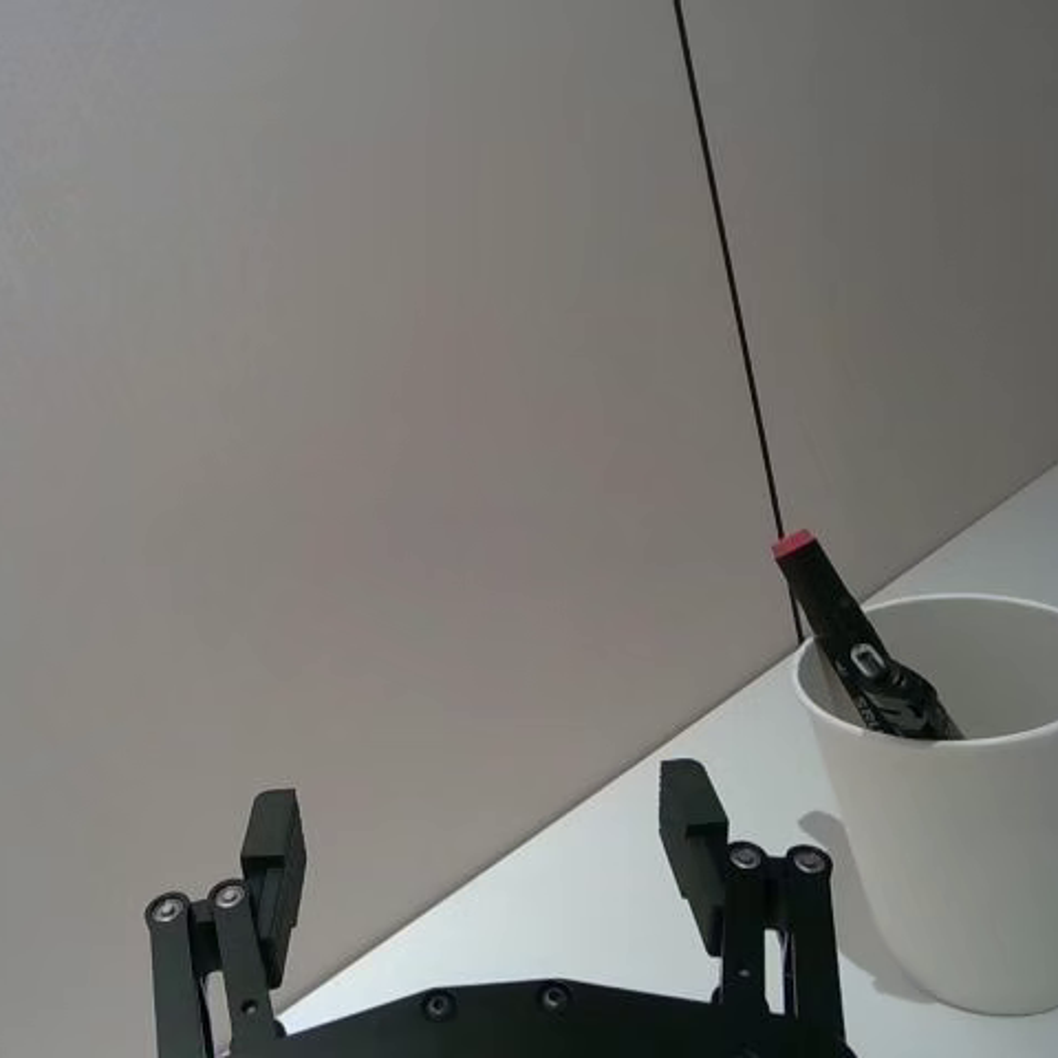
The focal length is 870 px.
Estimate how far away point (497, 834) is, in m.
0.413
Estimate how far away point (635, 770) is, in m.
0.451
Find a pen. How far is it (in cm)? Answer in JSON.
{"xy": [895, 704], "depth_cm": 24.8}
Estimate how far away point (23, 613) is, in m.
0.300
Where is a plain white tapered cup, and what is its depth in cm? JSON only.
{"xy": [979, 832], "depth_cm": 24.9}
